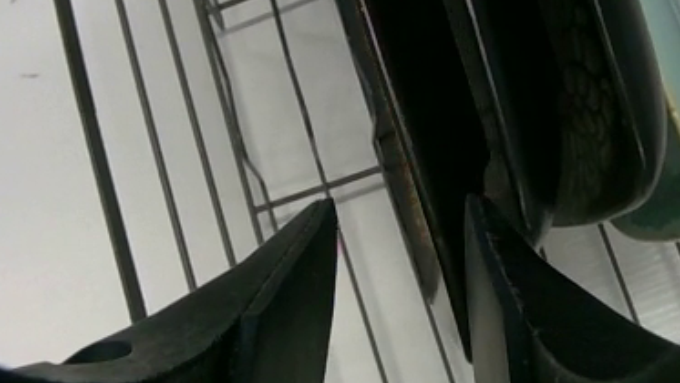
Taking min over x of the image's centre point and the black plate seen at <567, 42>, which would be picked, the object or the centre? the centre
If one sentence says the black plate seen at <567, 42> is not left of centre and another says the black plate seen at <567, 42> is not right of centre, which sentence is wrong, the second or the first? the second
